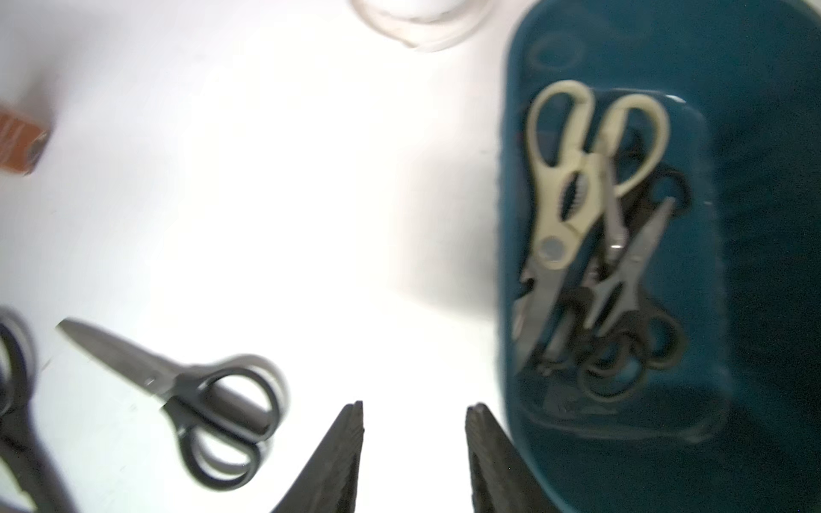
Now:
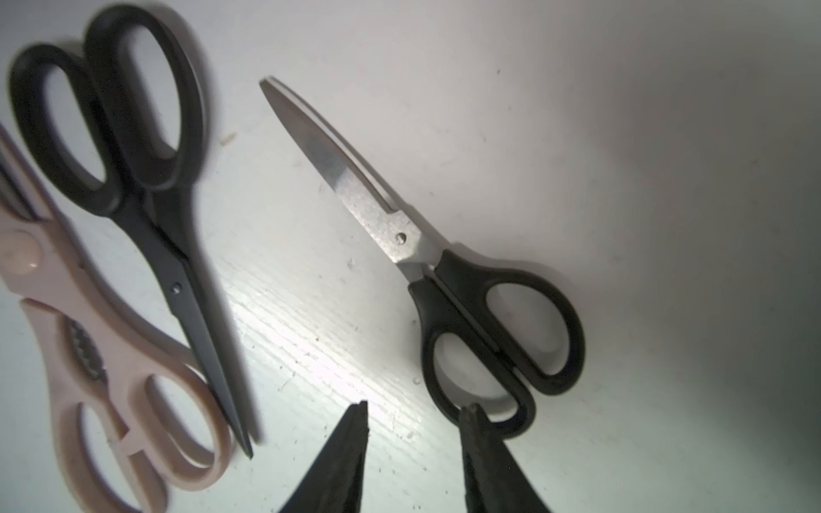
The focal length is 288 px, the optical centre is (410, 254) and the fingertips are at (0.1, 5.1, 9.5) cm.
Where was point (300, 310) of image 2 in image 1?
[108, 453]
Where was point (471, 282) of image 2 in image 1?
[196, 389]
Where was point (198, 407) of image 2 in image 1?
out of view
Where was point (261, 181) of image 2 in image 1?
[69, 380]
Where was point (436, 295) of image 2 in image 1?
[179, 406]
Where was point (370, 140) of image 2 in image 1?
[127, 329]
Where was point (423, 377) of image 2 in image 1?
[187, 467]
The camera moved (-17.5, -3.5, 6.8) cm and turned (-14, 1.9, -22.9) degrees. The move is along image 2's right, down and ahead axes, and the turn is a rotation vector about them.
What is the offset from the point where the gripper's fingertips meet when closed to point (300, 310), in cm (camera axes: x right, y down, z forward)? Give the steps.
Same point in image 1: (108, 453)
Lens distortion: small
Without the rotation = (108, 453) rotated by (14, -1.9, 22.9) degrees = (74, 247)
Disparity in x = 74 - 300 = -226 px
Pixels from centre = 74 - 410 = -336 px
Depth = (focal length * move right - pixels from centre * move ahead) / disparity = (288 * (-17.5) - (-336) * 6.8) / (-226) = (-5040 - (-2284.8)) / (-226) = -2755.2 / (-226) = 12.2 cm
Right of the camera ≈ -4.7 cm
Down from the camera ≈ 2.2 cm
From the fingertips = (right, down, depth) - fingertips = (-4.7, 2.2, 12.2) - (0.1, 5.1, 9.5) = (-4.8, -2.9, 2.7) cm
Between the fingers? no
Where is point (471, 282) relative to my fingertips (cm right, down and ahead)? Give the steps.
Same point in image 1: (196, 389)
Lens distortion: small
Without the rotation = (196, 389) rotated by (14, -1.9, 22.9) degrees = (169, 224)
Disparity in x = 169 - 471 = -302 px
Pixels from centre = 169 - 410 = -241 px
Depth = (focal length * move right - pixels from centre * move ahead) / disparity = (288 * (-17.5) - (-241) * 6.8) / (-302) = (-5040 - (-1638.8)) / (-302) = -3401.2 / (-302) = 11.3 cm
Right of the camera = (x - centre x) * depth / focal length = (471 - 410) * 11.3 / 288 = 2.4 cm
Down from the camera = (y - centre y) * depth / focal length = (282 - 254) * 11.3 / 288 = 1.1 cm
From the fingertips = (right, down, depth) - fingertips = (2.4, 1.1, 11.3) - (0.1, 5.1, 9.5) = (2.3, -4.0, 1.8) cm
Between the fingers? no
